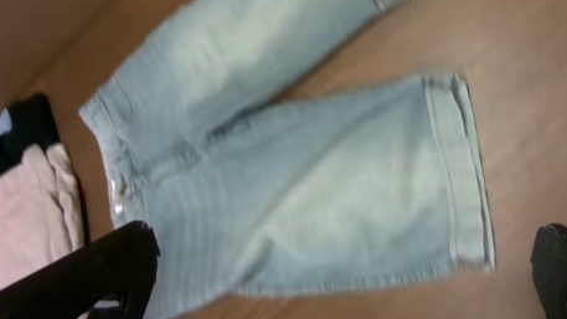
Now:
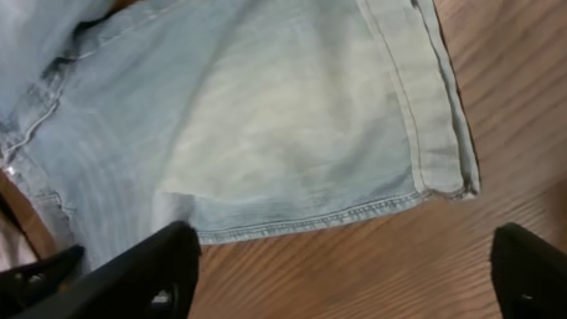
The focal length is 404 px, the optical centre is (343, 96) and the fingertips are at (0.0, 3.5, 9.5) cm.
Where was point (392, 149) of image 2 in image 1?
[437, 227]
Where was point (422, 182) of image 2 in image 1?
[455, 251]
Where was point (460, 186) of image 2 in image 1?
[482, 259]
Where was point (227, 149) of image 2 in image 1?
[318, 212]
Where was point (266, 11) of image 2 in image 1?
[373, 123]
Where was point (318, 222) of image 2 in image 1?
[369, 281]
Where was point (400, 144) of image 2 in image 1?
[443, 223]
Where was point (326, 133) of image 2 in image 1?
[393, 210]
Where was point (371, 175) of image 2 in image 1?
[418, 245]
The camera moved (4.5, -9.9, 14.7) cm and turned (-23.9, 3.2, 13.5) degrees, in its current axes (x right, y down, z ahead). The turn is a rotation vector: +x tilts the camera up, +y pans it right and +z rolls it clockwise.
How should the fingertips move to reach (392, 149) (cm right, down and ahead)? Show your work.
In image 1: (437, 227)
Lens distortion: small
With the camera's turn undone = (437, 227) rotated by (23.9, -3.2, -13.5) degrees = (418, 33)
Parallax in y = 33 - 149 = -116 px
Pixels from centre = 33 - 96 = -63 px
Depth = (focal length * move down - pixels from centre * move ahead) / parallax = (404 * (-9.9) - (-63) * 14.7) / (-116) = (-3999.6 - (-926.1)) / (-116) = -3073.5 / (-116) = 26.5 cm
Right of the camera = (x - centre x) * depth / focal length = (392 - 343) * 26.5 / 404 = 3.2 cm
Down from the camera = (y - centre y) * depth / focal length = (149 - 96) * 26.5 / 404 = 3.5 cm
From the fingertips = (right, down, depth) - fingertips = (3.2, 3.5, 26.5) - (0.0, 3.5, 9.5) = (3.2, 0.0, 17.0) cm
Would closing now pinch that exact spot? no
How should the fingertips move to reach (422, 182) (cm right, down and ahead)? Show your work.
In image 1: (455, 251)
Lens distortion: small
With the camera's turn undone = (455, 251) rotated by (23.9, -3.2, -13.5) degrees = (437, 51)
Parallax in y = 51 - 182 = -131 px
Pixels from centre = 51 - 96 = -45 px
Depth = (focal length * move down - pixels from centre * move ahead) / parallax = (404 * (-9.9) - (-45) * 14.7) / (-131) = (-3999.6 - (-661.5)) / (-131) = -3338.1 / (-131) = 25.5 cm
Right of the camera = (x - centre x) * depth / focal length = (422 - 343) * 25.5 / 404 = 5.0 cm
Down from the camera = (y - centre y) * depth / focal length = (182 - 96) * 25.5 / 404 = 5.4 cm
From the fingertips = (right, down, depth) - fingertips = (5.0, 5.4, 25.5) - (0.0, 3.5, 9.5) = (5.0, 1.9, 16.0) cm
Would closing now pinch that exact spot? no
